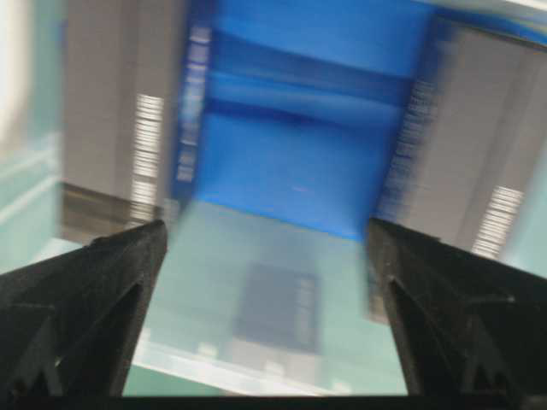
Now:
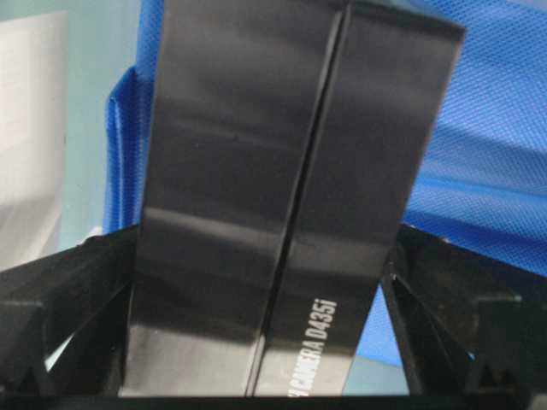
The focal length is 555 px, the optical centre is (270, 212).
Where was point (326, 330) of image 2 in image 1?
[161, 114]
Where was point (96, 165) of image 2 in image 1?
[56, 65]
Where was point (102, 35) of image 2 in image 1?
out of view
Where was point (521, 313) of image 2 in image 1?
on the gripper
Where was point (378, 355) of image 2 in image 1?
[239, 204]
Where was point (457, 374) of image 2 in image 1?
on the gripper
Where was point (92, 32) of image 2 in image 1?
out of view
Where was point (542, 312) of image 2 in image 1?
on the gripper
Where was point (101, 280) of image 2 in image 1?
on the gripper
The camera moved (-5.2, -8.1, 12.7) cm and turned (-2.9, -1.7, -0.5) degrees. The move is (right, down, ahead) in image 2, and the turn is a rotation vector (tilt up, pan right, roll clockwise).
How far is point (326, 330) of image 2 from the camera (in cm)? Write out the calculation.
In image 1: (161, 114)
Lens distortion: small
Corrected for the turn = (161, 114) rotated by (2.9, 1.7, 0.5) degrees = (178, 84)
Shift in y = 84 - 330 = -246 px
Pixels from centre = 84 - 212 = -128 px
Depth = (focal length × move down - pixels from centre × move ahead) / shift = (555 × (-8.1) - (-128) × 12.7) / (-246) = (-4495.5 - (-1625.6)) / (-246) = -2869.9 / (-246) = 11.7 cm
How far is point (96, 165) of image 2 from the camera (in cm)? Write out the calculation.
In image 1: (56, 65)
Lens distortion: small
Corrected for the turn = (56, 65) rotated by (2.9, 1.7, 0.5) degrees = (73, 34)
Shift in y = 34 - 165 = -131 px
Pixels from centre = 34 - 212 = -178 px
Depth = (focal length × move down - pixels from centre × move ahead) / shift = (555 × (-8.1) - (-178) × 12.7) / (-131) = (-4495.5 - (-2260.6)) / (-131) = -2234.9 / (-131) = 17.1 cm
